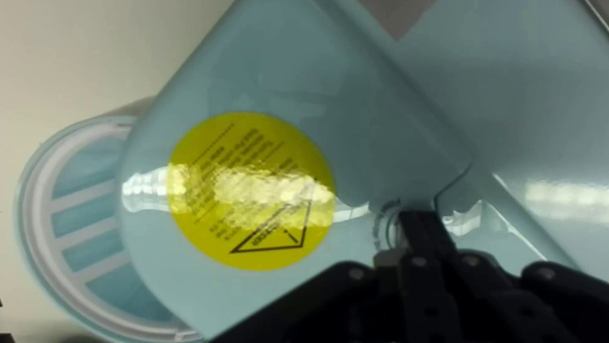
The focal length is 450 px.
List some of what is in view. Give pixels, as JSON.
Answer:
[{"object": "round button", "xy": [392, 231]}]

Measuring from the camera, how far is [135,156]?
6.92 inches

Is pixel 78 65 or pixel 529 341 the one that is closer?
pixel 529 341

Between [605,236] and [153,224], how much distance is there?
0.589 feet

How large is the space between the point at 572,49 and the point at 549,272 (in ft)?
0.263

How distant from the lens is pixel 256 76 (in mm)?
158

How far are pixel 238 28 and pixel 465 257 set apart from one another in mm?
102

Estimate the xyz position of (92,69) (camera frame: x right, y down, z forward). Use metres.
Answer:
(-0.168, -0.081, 0.377)

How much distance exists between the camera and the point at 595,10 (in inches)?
5.64

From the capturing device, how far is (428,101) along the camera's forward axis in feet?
0.524

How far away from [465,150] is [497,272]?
0.186 ft

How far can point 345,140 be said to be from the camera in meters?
0.162

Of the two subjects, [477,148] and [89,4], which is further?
[89,4]

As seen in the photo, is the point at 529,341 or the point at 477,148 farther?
the point at 477,148

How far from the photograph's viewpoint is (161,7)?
0.355 metres

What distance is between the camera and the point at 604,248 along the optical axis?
6.81 inches

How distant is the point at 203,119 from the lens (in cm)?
16.6

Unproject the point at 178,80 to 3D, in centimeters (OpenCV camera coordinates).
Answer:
(-4.4, -3.2, 16.4)
